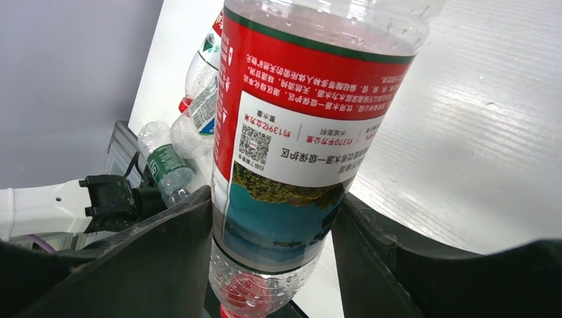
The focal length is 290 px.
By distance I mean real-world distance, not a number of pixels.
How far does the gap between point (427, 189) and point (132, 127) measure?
61.3 centimetres

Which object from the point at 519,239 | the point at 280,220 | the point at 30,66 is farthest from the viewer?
the point at 30,66

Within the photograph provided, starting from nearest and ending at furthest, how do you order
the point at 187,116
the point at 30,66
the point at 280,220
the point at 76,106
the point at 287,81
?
1. the point at 287,81
2. the point at 280,220
3. the point at 187,116
4. the point at 30,66
5. the point at 76,106

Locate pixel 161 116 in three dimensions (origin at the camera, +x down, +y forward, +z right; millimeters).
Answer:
(-82, 575, -237)

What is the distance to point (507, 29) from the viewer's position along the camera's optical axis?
24.2 centimetres

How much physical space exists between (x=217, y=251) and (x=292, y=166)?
2.29 inches

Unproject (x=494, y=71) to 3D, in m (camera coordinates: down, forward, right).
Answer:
(-0.075, 0.247, 0.188)

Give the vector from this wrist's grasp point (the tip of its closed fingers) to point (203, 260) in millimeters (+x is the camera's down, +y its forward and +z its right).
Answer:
(26, -26, -30)

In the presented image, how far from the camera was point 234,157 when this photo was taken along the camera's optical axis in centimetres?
9.0

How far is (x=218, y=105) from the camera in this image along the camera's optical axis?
93 millimetres

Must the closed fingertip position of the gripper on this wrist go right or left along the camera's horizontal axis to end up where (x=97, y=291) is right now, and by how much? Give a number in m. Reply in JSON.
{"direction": "left", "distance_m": 0.032}

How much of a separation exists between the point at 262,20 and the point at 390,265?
0.070 meters

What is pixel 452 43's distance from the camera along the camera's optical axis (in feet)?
0.876

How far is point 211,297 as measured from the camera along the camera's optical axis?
46.0cm

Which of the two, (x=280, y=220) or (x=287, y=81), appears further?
(x=280, y=220)

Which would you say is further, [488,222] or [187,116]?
[187,116]

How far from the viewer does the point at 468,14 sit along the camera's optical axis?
0.854 feet

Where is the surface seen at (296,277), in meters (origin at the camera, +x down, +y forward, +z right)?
(0.051, 0.122, 0.008)

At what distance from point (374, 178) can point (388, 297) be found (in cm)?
24.6

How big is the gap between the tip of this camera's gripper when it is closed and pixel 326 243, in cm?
22.0

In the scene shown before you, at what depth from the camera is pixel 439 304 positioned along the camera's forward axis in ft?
0.185

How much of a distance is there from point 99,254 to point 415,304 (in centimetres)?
6.8

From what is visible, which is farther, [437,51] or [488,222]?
[437,51]

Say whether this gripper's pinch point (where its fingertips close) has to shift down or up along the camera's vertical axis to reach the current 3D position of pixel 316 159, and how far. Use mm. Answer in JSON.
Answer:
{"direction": "up", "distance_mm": 18}

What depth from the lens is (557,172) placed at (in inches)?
8.70

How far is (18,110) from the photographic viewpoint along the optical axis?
21.96 inches
